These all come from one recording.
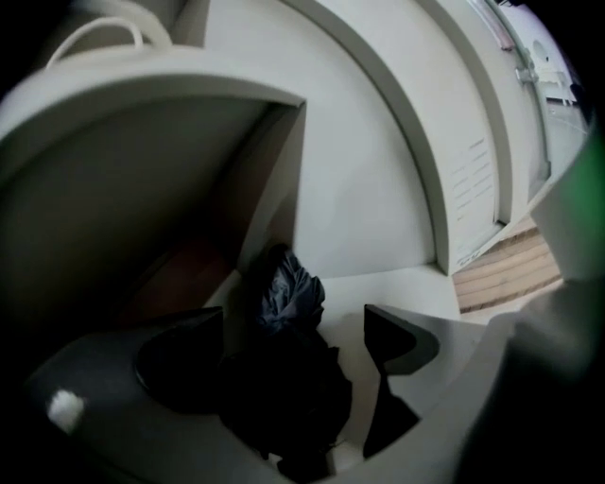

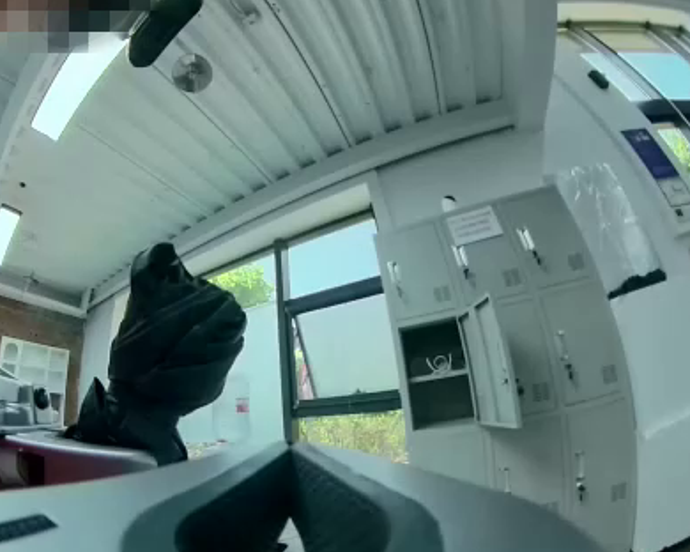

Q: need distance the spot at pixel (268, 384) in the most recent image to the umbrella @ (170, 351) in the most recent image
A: 210.9 cm
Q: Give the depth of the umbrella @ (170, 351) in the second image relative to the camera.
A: 13.9 cm
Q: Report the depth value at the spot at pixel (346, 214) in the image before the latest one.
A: 14.1 cm
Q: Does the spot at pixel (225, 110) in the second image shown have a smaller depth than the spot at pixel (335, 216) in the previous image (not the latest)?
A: no
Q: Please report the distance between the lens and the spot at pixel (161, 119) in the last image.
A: 147.2 cm
